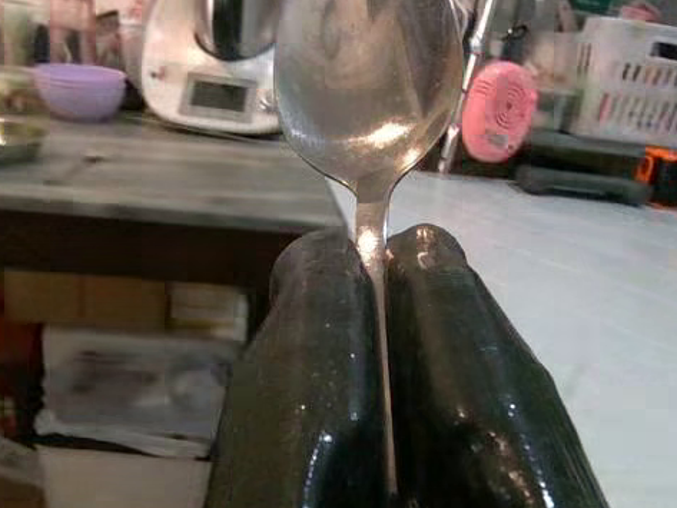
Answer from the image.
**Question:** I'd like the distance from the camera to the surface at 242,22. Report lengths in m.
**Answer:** 0.929 m

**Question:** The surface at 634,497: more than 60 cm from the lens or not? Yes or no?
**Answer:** no

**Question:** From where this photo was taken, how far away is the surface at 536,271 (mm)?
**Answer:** 532 mm

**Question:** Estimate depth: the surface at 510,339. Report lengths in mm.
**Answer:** 68 mm

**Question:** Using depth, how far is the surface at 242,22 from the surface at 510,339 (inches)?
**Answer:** 37.9 in

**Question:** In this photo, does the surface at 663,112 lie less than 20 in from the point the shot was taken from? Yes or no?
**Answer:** no

